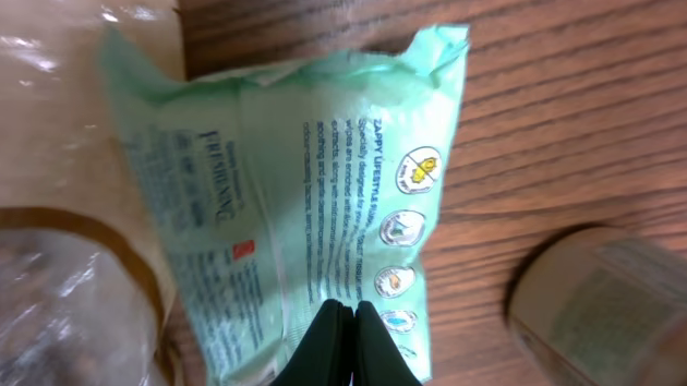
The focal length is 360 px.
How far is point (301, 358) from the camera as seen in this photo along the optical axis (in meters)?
0.063

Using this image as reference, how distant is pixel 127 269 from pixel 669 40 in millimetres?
191

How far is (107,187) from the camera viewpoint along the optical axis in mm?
98

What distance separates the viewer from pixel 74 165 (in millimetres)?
95

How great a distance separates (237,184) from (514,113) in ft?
0.300

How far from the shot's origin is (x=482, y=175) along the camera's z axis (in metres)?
0.122

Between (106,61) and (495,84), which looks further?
(495,84)

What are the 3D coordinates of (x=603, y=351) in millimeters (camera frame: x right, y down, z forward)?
(77, 47, 103)

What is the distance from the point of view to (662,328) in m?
0.095

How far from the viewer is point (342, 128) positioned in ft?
0.310

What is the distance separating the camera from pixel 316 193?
103 millimetres

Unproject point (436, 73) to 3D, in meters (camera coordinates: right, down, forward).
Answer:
(0.026, -0.033, 0.097)

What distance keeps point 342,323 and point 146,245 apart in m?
0.065

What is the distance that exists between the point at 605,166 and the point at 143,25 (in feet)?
0.521

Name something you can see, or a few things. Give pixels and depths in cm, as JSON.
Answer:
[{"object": "green-and-white tub", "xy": [609, 301], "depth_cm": 10.8}, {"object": "mint-green wipes packet", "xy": [313, 203], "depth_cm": 10.5}]

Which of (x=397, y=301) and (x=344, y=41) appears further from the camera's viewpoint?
(x=397, y=301)

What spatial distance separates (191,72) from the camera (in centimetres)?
9.3

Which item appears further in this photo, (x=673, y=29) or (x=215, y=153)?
(x=673, y=29)
